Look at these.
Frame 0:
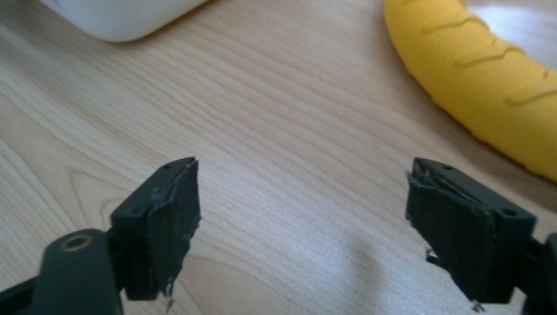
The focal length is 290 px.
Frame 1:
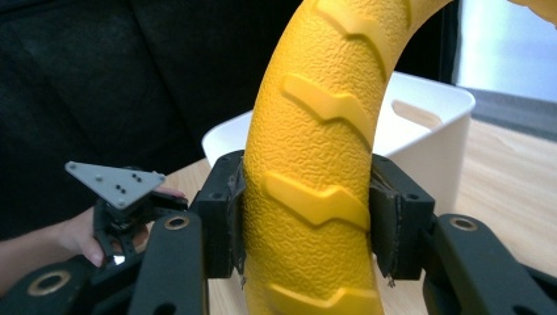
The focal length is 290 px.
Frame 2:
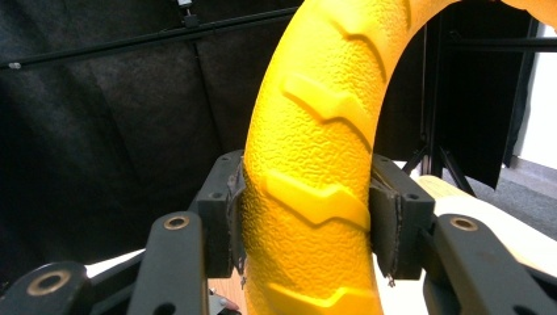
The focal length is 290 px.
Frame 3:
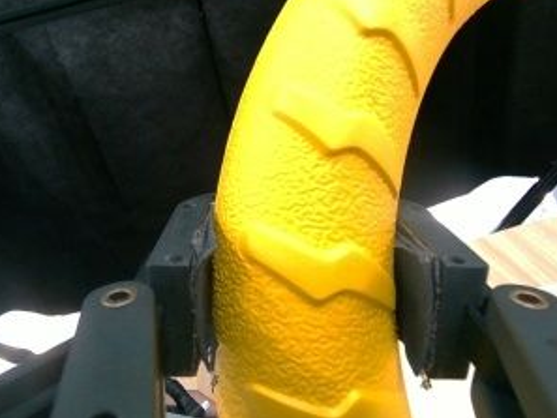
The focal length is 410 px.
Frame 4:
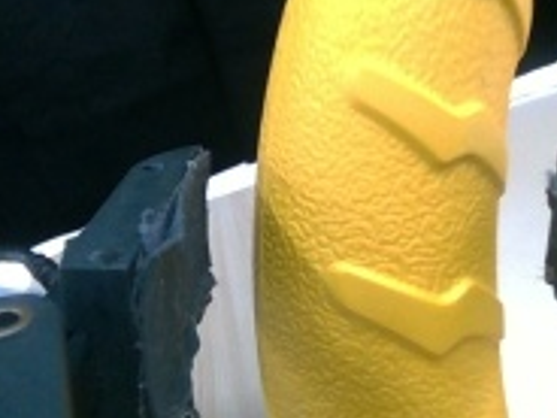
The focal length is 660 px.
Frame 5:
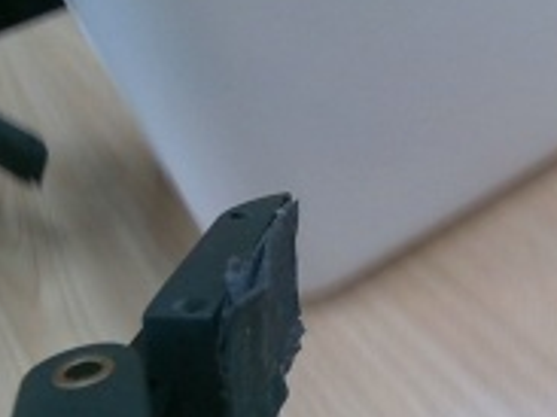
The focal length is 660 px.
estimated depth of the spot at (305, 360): 249 millimetres
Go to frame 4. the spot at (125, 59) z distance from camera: 1169 millimetres
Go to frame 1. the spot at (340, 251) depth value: 75 millimetres
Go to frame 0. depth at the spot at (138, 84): 184 millimetres
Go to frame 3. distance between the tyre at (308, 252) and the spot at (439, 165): 1411 millimetres
